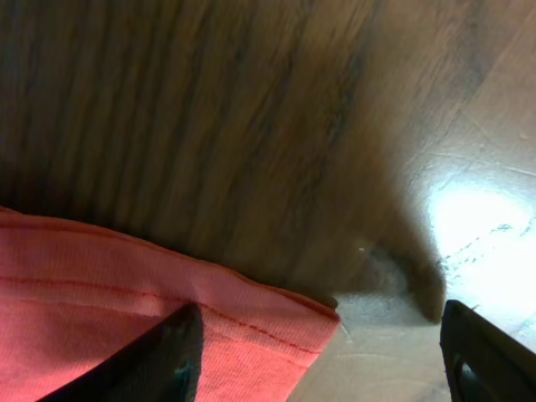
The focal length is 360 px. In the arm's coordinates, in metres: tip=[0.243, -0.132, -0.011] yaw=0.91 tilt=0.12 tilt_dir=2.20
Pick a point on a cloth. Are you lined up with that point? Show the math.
Cloth: at (73, 285)
Spot straight below the gripper: (318, 325)
Gap right in the picture ≈ -0.060 m
Gap up in the picture ≈ 0.014 m
Picture right, in the arm's axes = (cos(yaw), sin(yaw)) = (cos(0.91), sin(0.91)) = (0.614, 0.790)
Picture up, in the arm's axes = (-sin(yaw), cos(yaw)) = (-0.790, 0.614)
Move = gap right * picture right + gap up * picture up = -0.060 * (0.614, 0.790) + 0.014 * (-0.790, 0.614) = (-0.048, -0.039) m
Target = tip + move = (0.243, -0.132) + (-0.048, -0.039) = (0.195, -0.171) m
Length of the move = sqrt((-0.048)^2 + (-0.039)^2) = 0.062 m
Lined up (within 0.02 m)? 0.062 >= 0.02, so no
